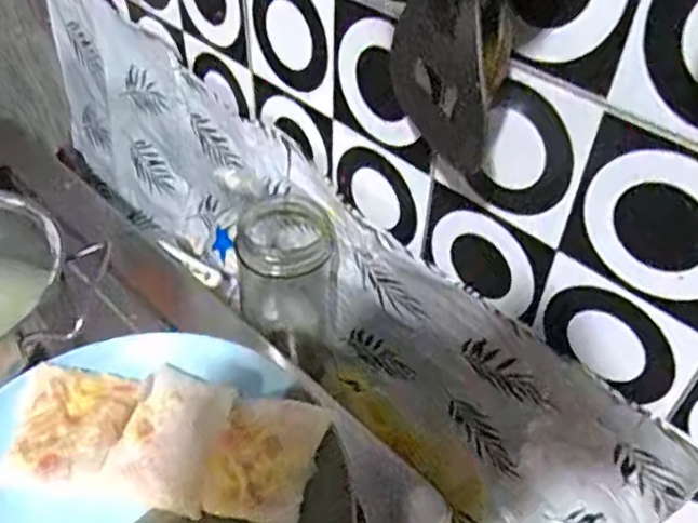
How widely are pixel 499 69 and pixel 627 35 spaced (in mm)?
74

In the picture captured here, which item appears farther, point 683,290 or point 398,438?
point 398,438

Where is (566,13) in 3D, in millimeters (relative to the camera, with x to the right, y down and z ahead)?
(107, -122, 325)

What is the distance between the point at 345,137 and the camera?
1.640ft

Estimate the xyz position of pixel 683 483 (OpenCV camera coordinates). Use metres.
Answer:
(0.201, 0.133, 0.396)

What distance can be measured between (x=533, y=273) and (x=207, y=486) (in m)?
0.249

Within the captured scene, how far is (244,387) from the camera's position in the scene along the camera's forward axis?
47.5cm

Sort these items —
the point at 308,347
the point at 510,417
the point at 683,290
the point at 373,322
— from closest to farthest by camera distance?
1. the point at 683,290
2. the point at 510,417
3. the point at 373,322
4. the point at 308,347

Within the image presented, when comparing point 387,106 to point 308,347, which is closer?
point 387,106

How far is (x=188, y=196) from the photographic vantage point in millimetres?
748

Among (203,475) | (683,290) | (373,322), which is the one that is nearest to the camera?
(683,290)

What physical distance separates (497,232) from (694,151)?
14.1 centimetres

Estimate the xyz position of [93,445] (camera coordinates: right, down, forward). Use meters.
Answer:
(-0.166, 0.119, 0.429)

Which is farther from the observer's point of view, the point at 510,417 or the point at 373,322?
the point at 373,322

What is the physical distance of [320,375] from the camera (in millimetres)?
667

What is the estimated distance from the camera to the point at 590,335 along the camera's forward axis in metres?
0.415

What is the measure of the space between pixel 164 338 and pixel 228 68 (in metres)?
0.239

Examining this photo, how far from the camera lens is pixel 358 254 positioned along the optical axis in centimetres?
54.0

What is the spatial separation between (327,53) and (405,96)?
0.086 metres

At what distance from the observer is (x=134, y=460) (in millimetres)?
428

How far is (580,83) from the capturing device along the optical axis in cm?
33.7

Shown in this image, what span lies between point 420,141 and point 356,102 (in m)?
0.059

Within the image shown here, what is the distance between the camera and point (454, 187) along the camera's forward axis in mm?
441
